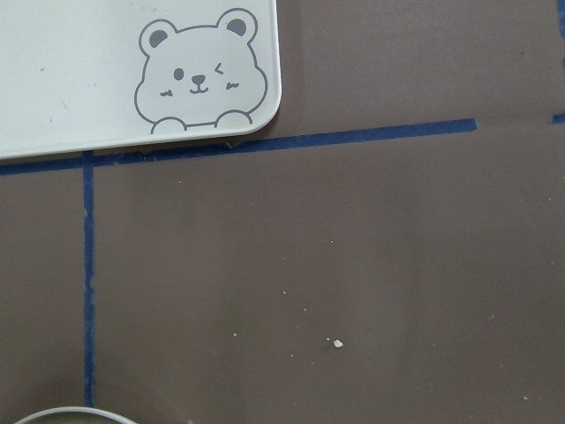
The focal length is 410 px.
Need depth of the surface at <552, 230> from the camera. No need to be exact. -> 31 centimeters.
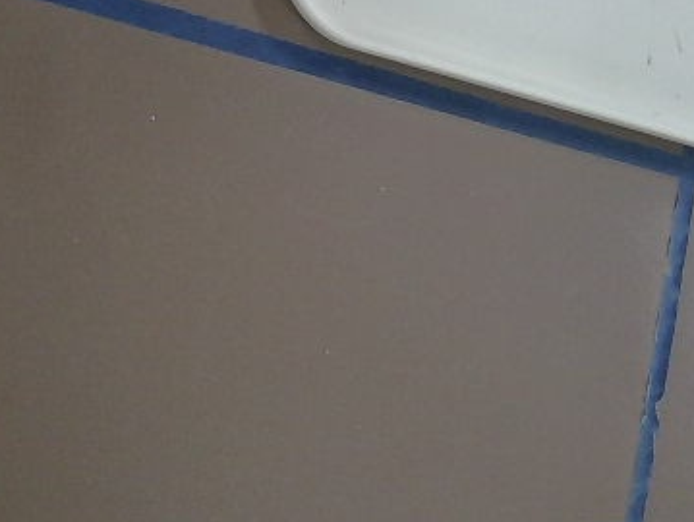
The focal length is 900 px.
Need depth of the surface at <387, 437> from the camera. No need to be exact. -> 35 centimeters.
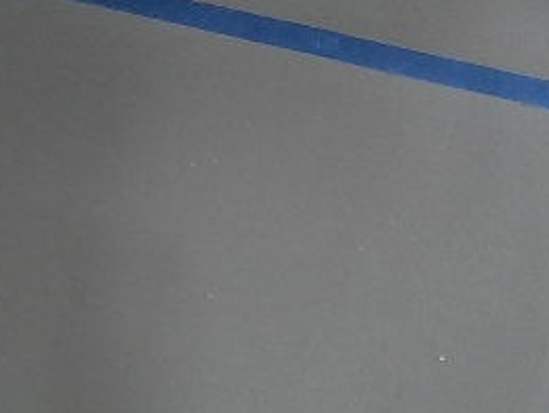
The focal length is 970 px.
Need depth of the surface at <169, 121> from the camera. No need to be exact. -> 36 centimeters.
